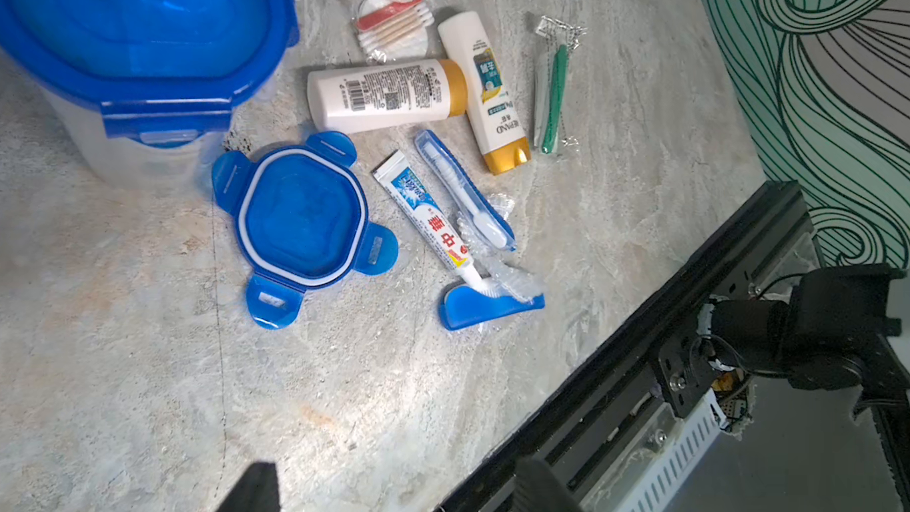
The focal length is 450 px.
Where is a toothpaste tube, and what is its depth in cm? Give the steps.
Position in the image: (397, 175)
Edge pixels: (386, 161), (490, 295)
Apparent size = √((490 - 386)² + (295 - 161)²) = 170 px
Real size ≈ 12.4 cm
Distance from the camera = focal length × real size / apparent size = 450 × 12.4 / 170 = 32.8 cm
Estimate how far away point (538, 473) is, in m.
0.084
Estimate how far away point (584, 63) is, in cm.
43.8
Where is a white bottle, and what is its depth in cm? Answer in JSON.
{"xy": [392, 94], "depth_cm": 31.4}
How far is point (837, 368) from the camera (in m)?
0.346
